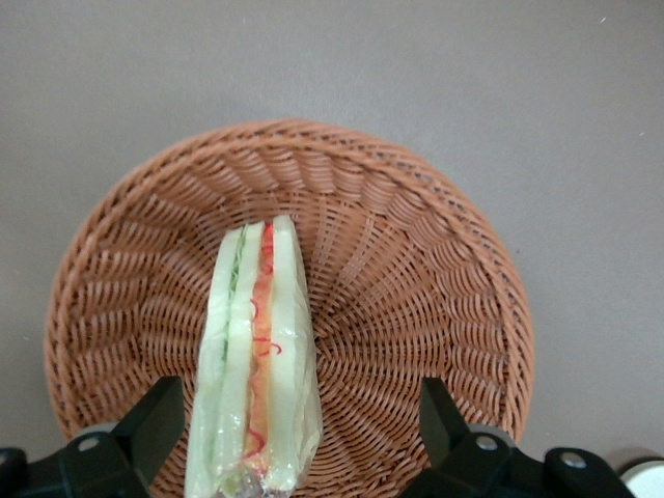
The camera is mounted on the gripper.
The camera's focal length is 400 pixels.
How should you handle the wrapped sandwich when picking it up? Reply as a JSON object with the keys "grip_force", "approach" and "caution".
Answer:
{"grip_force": "gentle", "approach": "close the jaws on its two long sides", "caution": "avoid squashing the soft bread or tearing the clear wrapper"}
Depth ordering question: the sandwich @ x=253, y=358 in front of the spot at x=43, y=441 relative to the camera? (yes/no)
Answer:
Yes.
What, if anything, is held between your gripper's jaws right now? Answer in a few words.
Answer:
Nothing, the jaws are open
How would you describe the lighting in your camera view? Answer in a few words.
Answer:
Soft and fairly even, slightly dim
